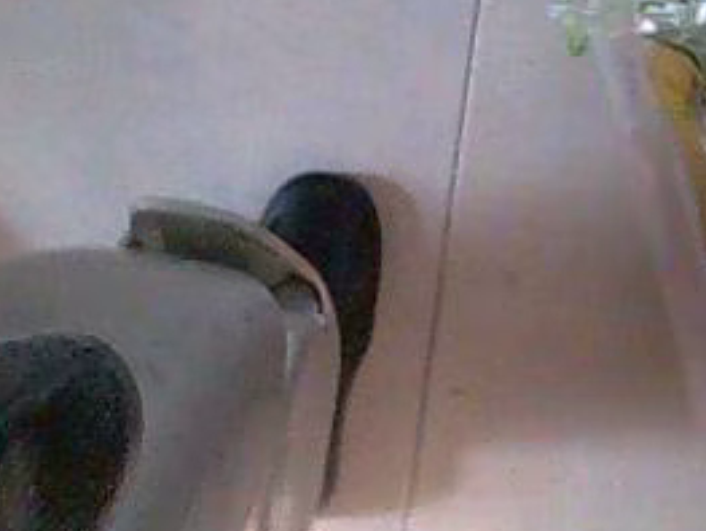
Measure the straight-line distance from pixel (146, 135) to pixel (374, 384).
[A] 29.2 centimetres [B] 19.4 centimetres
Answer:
[B]
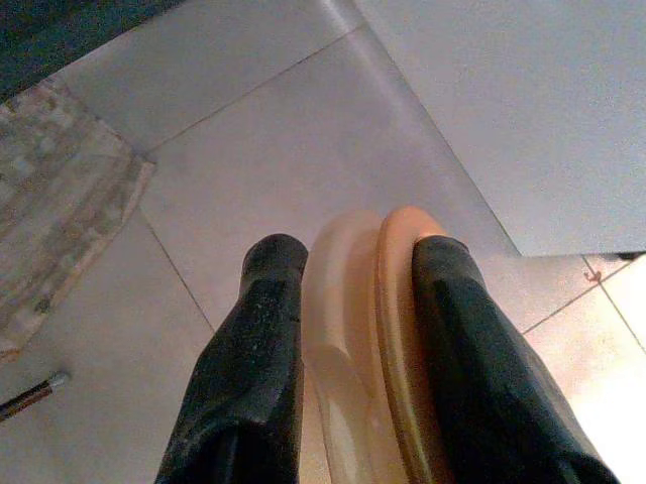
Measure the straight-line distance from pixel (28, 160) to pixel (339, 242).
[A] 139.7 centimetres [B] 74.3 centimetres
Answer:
[B]
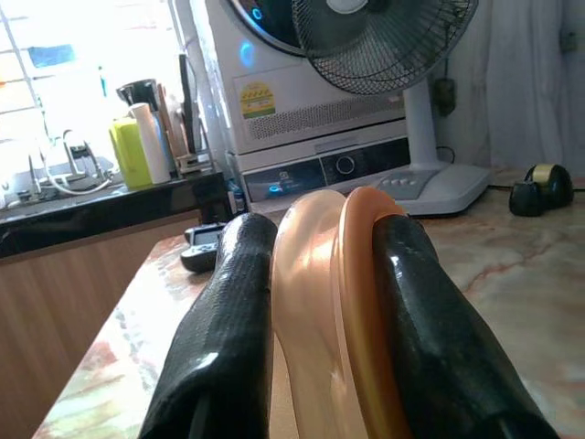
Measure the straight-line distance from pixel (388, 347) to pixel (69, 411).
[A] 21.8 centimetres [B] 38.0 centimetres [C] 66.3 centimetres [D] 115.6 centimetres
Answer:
[B]
